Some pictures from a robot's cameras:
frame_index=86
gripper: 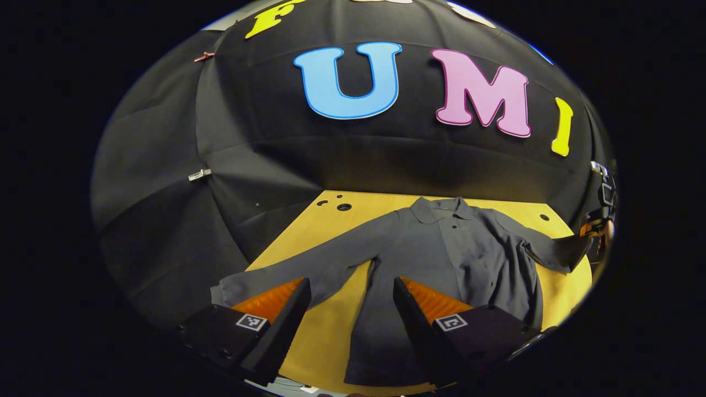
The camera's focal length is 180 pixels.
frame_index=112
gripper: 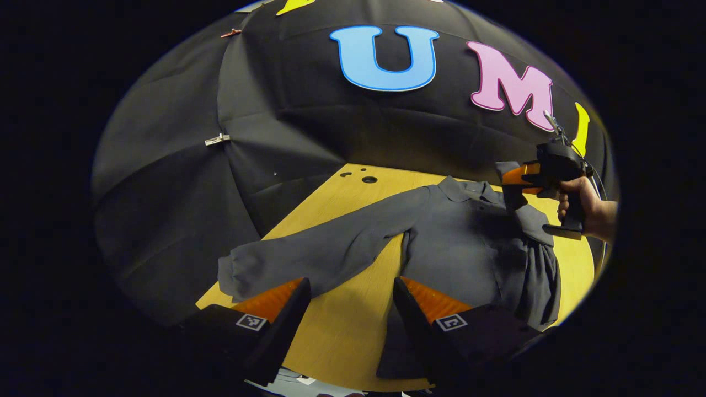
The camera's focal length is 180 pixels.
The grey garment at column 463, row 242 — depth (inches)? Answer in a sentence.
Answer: The grey garment at column 463, row 242 sits 11.5in from the camera.
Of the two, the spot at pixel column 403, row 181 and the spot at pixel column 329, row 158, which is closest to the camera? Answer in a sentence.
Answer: In the depth comparison of the spot at pixel column 403, row 181 and the spot at pixel column 329, row 158, the closer one is the spot at pixel column 403, row 181.
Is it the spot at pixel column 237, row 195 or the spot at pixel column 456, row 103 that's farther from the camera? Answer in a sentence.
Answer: Comparing the spot at pixel column 456, row 103 and the spot at pixel column 237, row 195, the more distant object is the spot at pixel column 237, row 195.
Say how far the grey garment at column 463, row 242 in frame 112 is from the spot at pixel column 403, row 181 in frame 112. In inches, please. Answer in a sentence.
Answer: The real-world distance between the grey garment at column 463, row 242 in frame 112 and the spot at pixel column 403, row 181 in frame 112 is approximately 13.0in.
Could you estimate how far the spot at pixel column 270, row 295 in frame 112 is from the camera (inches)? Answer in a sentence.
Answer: The spot at pixel column 270, row 295 in frame 112 lies at roughly 4.0in from the camera.
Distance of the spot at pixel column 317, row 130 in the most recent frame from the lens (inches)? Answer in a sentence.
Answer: The spot at pixel column 317, row 130 in the most recent frame lies at roughly 24.2in from the camera.
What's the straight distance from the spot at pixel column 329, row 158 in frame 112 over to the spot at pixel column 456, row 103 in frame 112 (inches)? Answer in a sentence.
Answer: The 3D distance between the spot at pixel column 329, row 158 in frame 112 and the spot at pixel column 456, row 103 in frame 112 comes to 21.0in.
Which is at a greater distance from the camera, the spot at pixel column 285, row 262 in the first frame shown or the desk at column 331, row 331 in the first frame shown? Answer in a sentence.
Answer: Out of the spot at pixel column 285, row 262 in the first frame shown and the desk at column 331, row 331 in the first frame shown, the one further from the camera is the spot at pixel column 285, row 262 in the first frame shown.
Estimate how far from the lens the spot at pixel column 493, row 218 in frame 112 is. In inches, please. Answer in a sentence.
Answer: The spot at pixel column 493, row 218 in frame 112 lies at roughly 14.4in from the camera.
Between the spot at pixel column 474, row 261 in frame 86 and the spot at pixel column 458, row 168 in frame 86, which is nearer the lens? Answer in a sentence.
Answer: Depth-wise, of the spot at pixel column 458, row 168 in frame 86 and the spot at pixel column 474, row 261 in frame 86, the nearer is the spot at pixel column 474, row 261 in frame 86.
